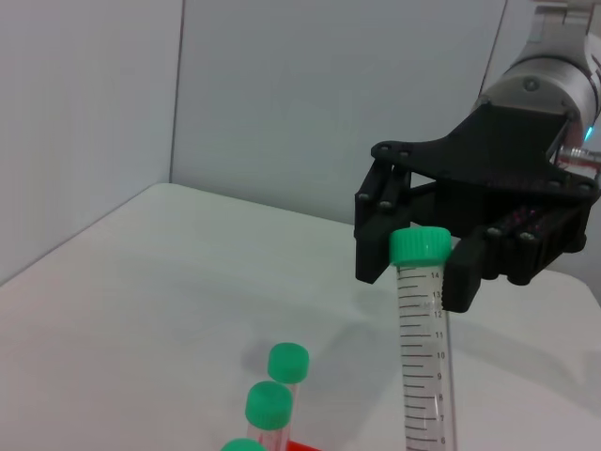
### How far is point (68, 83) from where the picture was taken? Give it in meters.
0.522 m

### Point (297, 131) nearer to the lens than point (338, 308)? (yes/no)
no

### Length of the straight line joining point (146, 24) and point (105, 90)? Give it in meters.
0.102 m

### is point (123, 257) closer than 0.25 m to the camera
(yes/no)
no

